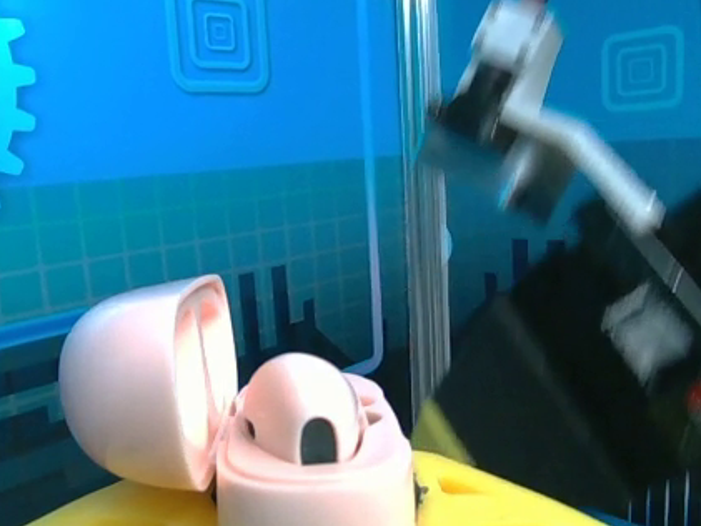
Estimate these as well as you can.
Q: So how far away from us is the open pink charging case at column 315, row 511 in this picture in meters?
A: 0.062 m
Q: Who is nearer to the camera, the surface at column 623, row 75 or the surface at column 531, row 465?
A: the surface at column 531, row 465
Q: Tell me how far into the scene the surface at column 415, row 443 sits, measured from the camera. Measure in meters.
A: 0.190 m
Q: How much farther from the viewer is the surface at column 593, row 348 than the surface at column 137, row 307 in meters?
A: 0.090 m
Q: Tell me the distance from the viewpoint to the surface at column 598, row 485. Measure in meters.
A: 0.160 m
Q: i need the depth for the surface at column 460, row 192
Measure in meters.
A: 0.805 m
